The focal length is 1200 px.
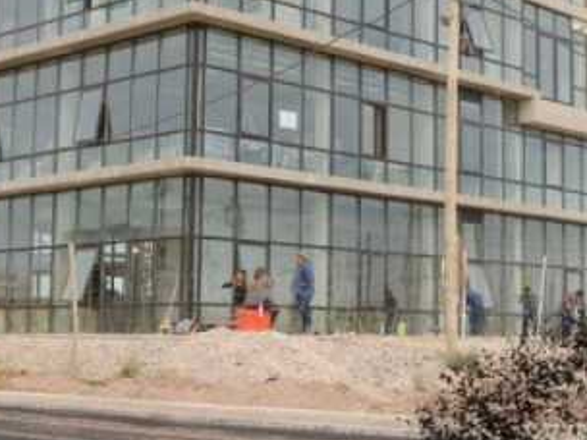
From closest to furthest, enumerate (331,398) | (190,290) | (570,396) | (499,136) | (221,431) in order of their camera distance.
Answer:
1. (570,396)
2. (221,431)
3. (331,398)
4. (190,290)
5. (499,136)

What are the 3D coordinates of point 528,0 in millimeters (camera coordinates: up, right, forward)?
(7375, 7893, 39811)

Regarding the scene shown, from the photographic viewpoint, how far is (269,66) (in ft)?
105

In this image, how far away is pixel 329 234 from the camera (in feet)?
107

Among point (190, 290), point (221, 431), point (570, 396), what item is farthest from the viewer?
point (190, 290)

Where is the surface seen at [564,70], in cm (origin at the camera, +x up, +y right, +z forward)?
(518, 939, 4087)

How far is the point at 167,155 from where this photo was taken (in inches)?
1213

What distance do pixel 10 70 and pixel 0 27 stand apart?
1.58m

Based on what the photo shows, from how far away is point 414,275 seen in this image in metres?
34.6

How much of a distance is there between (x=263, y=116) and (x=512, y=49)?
10.8 metres

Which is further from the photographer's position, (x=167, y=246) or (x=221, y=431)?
(x=167, y=246)

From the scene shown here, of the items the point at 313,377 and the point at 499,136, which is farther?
the point at 499,136

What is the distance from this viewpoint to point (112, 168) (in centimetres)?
3195

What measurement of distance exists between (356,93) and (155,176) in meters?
6.56

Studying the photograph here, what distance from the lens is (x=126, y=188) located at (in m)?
31.9

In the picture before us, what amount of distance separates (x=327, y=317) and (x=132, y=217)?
576 centimetres

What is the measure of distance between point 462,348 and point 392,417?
8.99 m

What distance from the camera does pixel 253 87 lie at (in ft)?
104

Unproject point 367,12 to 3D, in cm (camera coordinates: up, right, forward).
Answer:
(601, 217, 3468)

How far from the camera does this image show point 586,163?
4087cm

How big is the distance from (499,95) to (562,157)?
3.97 m

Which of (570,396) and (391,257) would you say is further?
(391,257)

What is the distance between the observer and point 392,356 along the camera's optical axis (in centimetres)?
2312
